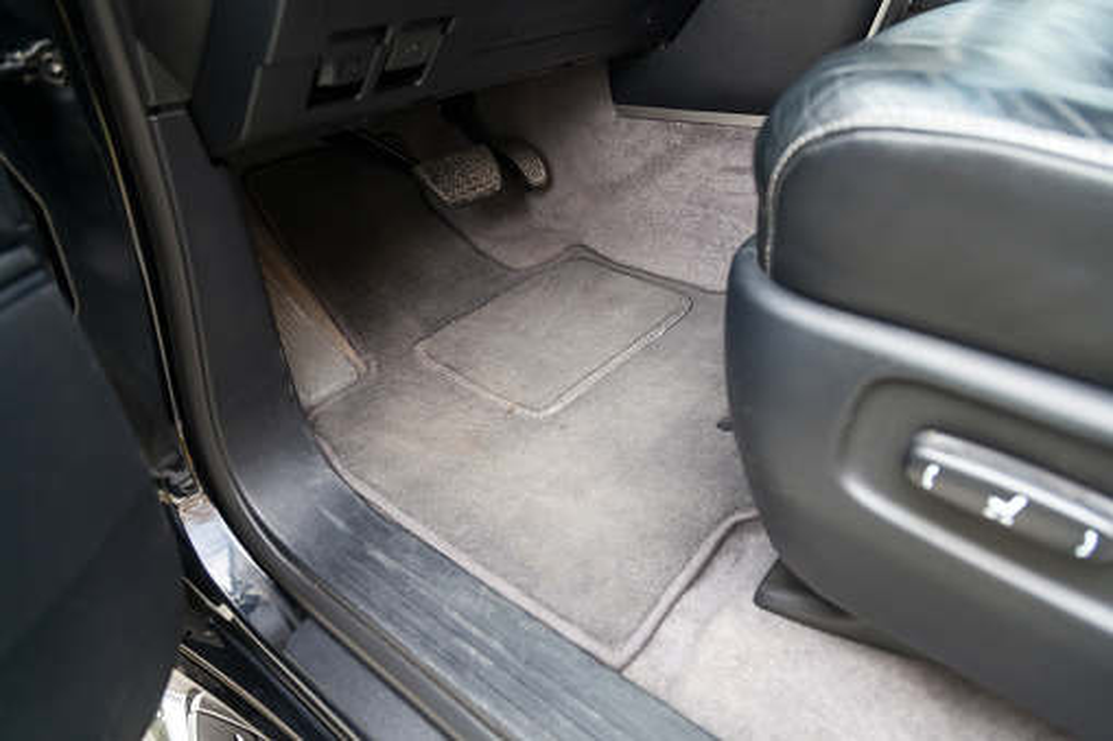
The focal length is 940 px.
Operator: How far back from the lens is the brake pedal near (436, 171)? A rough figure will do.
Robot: 115 cm
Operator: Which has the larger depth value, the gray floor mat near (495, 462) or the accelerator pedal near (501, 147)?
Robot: the accelerator pedal
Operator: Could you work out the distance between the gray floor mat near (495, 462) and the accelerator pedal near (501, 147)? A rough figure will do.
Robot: 50 cm
